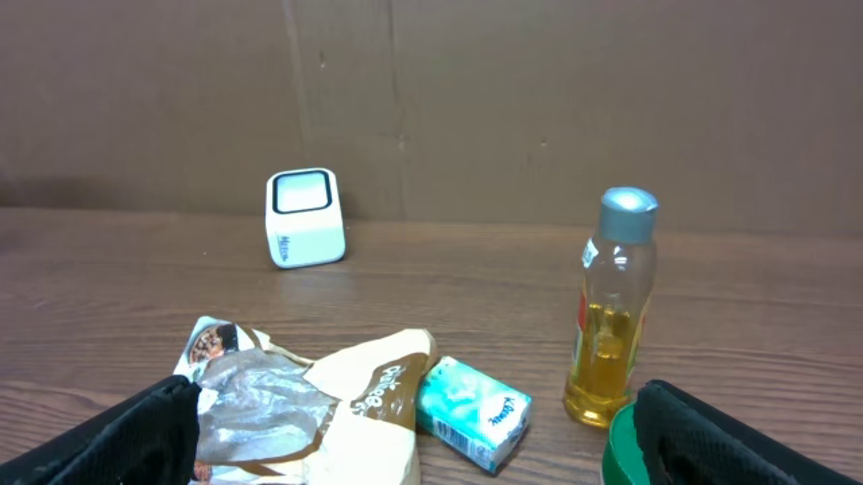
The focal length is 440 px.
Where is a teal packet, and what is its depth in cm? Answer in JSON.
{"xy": [472, 410], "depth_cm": 29.4}
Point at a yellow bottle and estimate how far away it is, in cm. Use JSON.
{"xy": [618, 257], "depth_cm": 26.1}
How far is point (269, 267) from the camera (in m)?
0.541
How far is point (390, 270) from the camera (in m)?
0.523
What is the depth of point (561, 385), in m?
0.342
